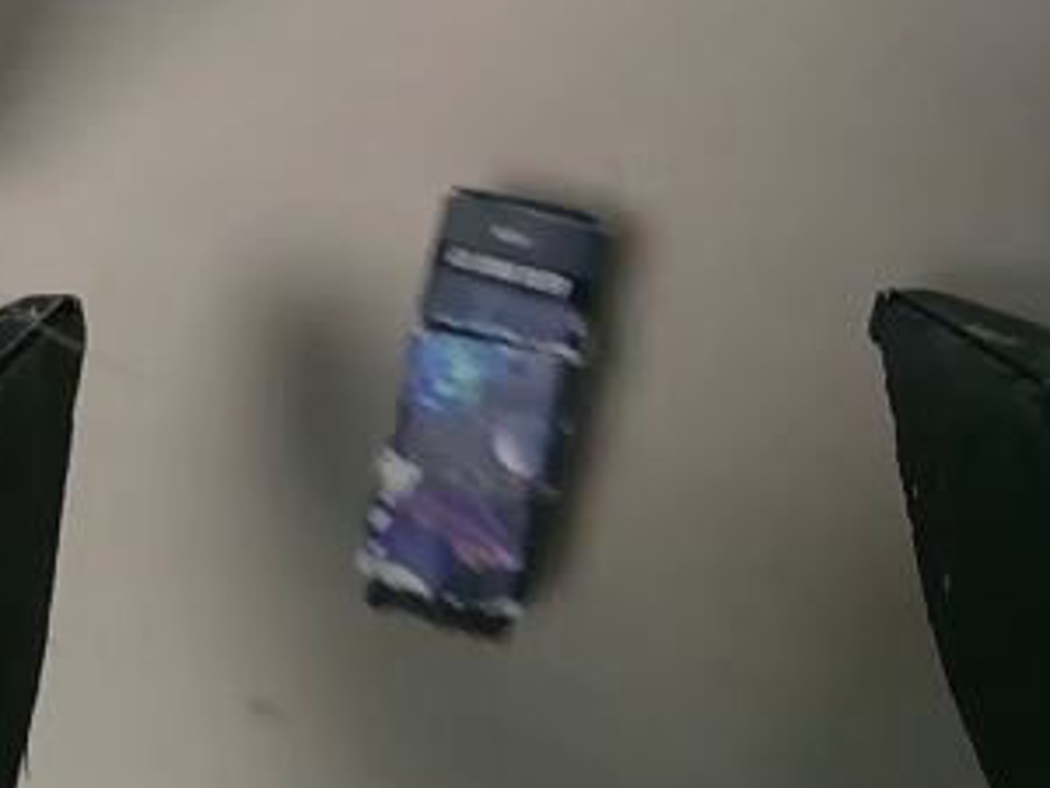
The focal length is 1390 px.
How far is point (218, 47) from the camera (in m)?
0.159
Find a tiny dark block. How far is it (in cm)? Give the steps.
Location: (491, 411)
Edge pixels: (441, 625), (547, 200)
Size in pixels = √((547 - 441)² + (625 - 200)²) = 438 px
Actual size ≈ 4.3 cm
Depth = focal length × actual size / size in pixels = 1390 × 4.3 / 438 = 13.6 cm
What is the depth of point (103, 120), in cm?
16.0
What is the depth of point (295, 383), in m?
0.153
